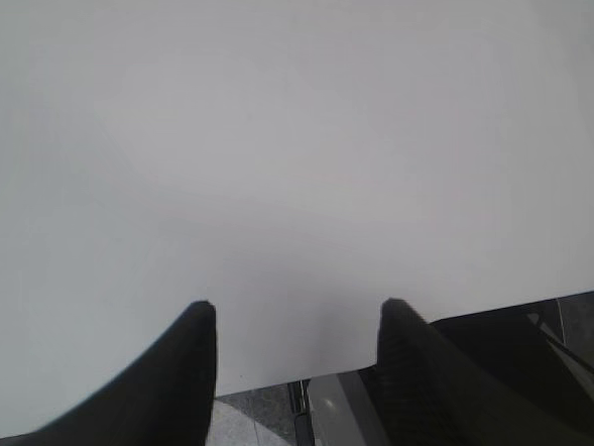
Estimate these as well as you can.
pixel (x=393, y=435) depth estimate ... 108 millimeters.
distance between pixel (x=7, y=352) and pixel (x=144, y=38) ... 240 millimeters.
distant one of pixel (x=195, y=435), pixel (x=166, y=54) ... Pixel (x=166, y=54).
pixel (x=128, y=259) distance to camera ... 354 millimeters.
viewer distance to pixel (x=144, y=38) ... 346 millimeters.
true distance pixel (x=195, y=435) to pixel (x=166, y=54) ... 303 millimeters.
